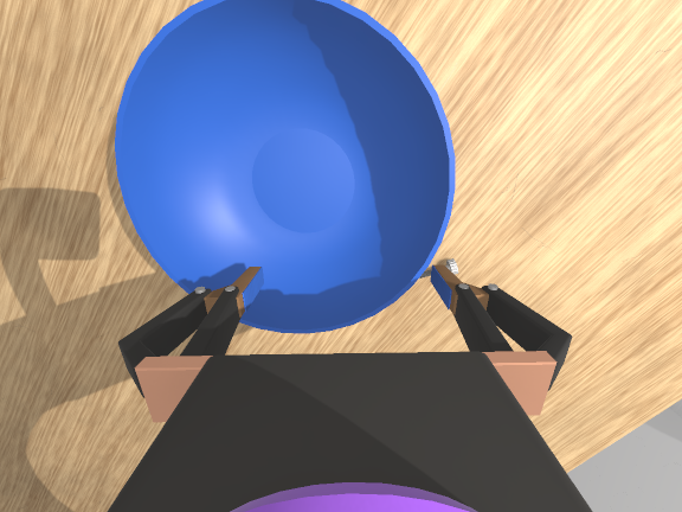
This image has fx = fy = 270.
Question: How far back from the lens is the bolt at column 449, row 264? Spell it out.
Answer: Twenty centimetres

Question: Find the depth of the spot at pixel column 675, row 184. Spell it out.
Answer: Eighteen centimetres

Question: Tell me if the spot at pixel column 636, row 421 is nearer to the camera than 20 centimetres. True or false?
Answer: False

Question: The spot at pixel column 590, row 230 is it farther from camera than the spot at pixel column 520, row 44? True or false?
Answer: True

Question: Please report the distance between the lens and the bowl at column 285, row 155. Spell it out.
Answer: Eighteen centimetres

Question: How far from the bowl at column 285, row 155 is the bolt at column 449, row 264? Spell it out.
Answer: Fourteen centimetres

Question: Give the depth of the spot at pixel column 490, row 232 relative to the camera. Spell it out.
Answer: Twenty centimetres

